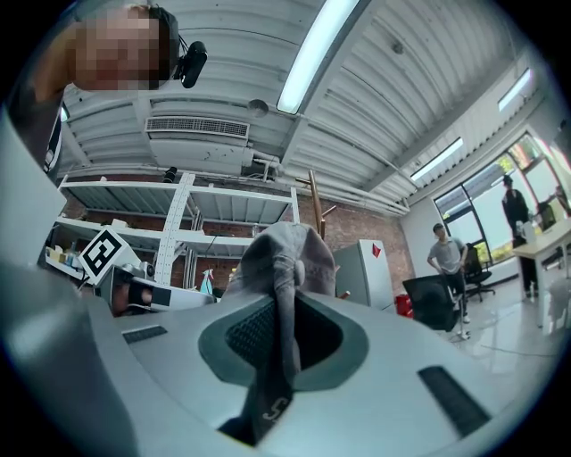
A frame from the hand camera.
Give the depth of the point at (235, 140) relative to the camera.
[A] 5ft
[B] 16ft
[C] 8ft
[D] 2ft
[A]
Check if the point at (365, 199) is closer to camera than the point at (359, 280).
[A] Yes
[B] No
[B]
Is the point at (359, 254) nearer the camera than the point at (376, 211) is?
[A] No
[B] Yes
[B]
